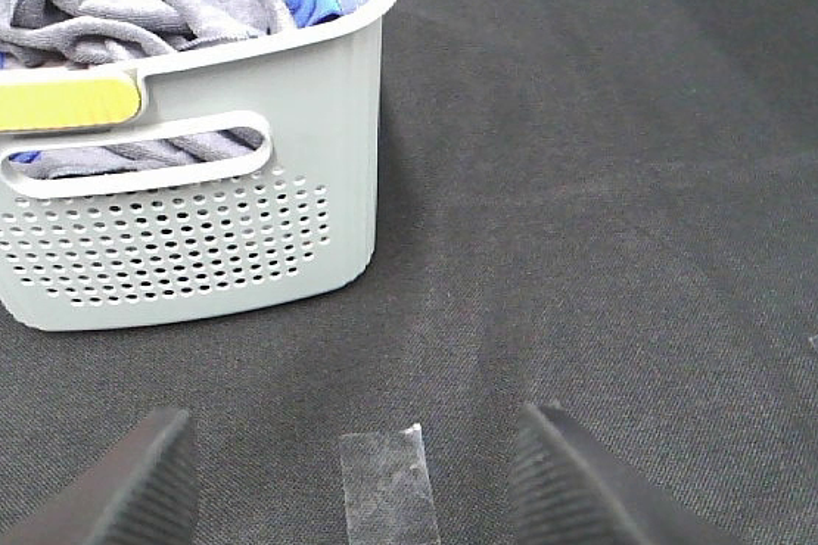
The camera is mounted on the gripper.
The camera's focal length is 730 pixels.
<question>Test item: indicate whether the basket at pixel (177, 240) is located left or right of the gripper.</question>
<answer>Looks like left.</answer>
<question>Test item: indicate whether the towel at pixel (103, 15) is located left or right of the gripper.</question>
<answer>Looks like left.</answer>
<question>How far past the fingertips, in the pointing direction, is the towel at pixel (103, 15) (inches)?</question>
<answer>Around 14.9 in to go.</answer>
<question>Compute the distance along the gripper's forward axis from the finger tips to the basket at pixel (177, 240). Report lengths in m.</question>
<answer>0.262 m along the approach axis.</answer>
